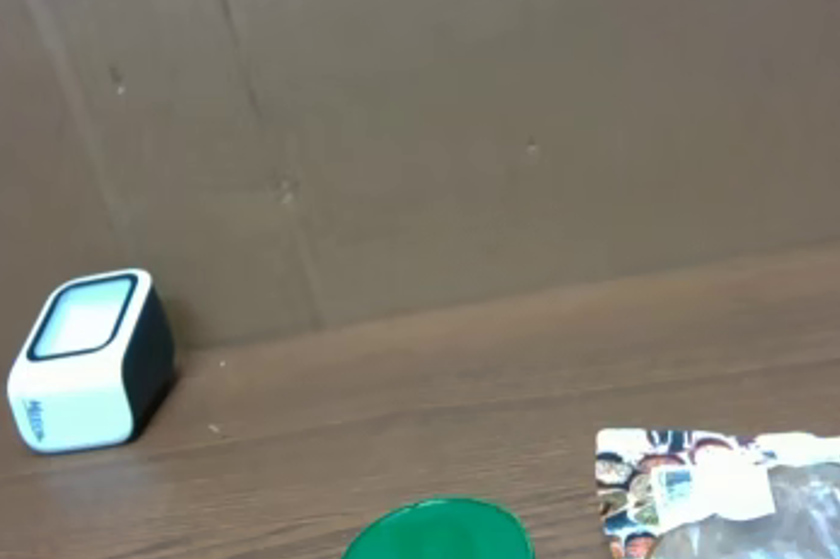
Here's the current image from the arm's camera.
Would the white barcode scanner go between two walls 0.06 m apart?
Nope

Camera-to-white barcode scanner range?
Around 0.531 m

